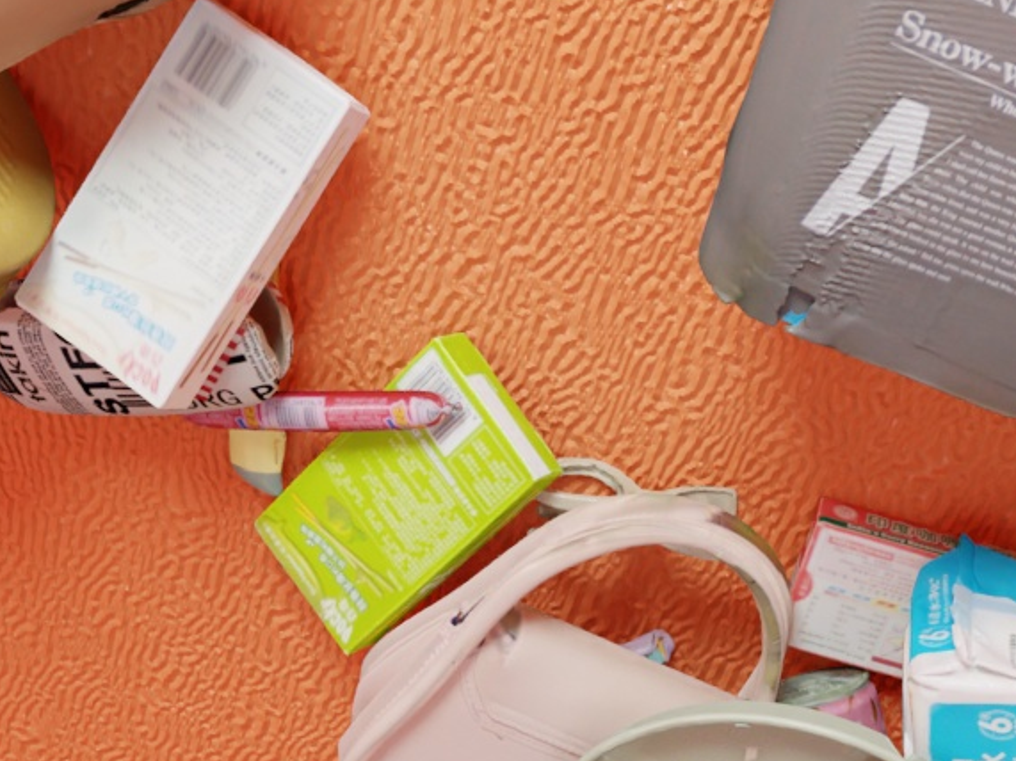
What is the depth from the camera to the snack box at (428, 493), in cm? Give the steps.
Opposite edges: (298, 591), (511, 396)
True size parallel to the image plane ≈ 14.1 cm
Size in pixels = √((511 - 298)² + (591 - 396)²) = 289 px
Focal length ≈ 1630 px
Distance from the camera = focal length · true size / size in pixels = 1630 · 14.1 / 289 = 79.5 cm
